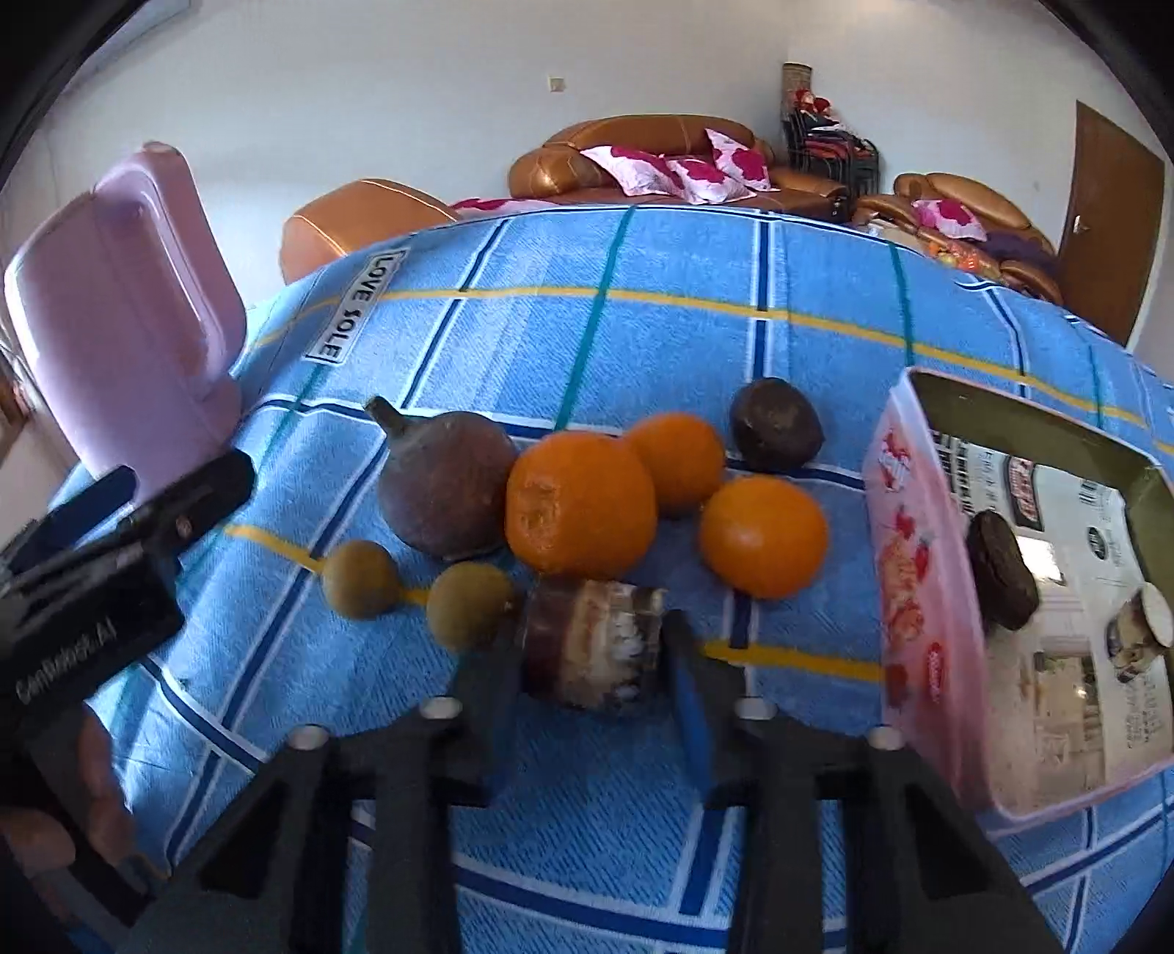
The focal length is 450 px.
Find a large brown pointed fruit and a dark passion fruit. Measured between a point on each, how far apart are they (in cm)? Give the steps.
Large brown pointed fruit: at (448, 489), depth ~ 12.7 cm
Dark passion fruit: at (776, 424), depth ~ 15.1 cm
Offset in the image plane ~ 11.1 cm
Depth offset = 15.1 - 12.7 = 2.4 cm
Distance = sqrt(offset in the image plane**2 + depth offset**2) = sqrt(11.1**2 + 2.4**2) = 11.4 cm
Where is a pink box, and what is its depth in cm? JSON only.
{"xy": [918, 588], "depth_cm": 9.8}
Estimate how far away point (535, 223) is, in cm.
23.2
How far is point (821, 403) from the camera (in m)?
0.174
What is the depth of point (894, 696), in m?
0.097
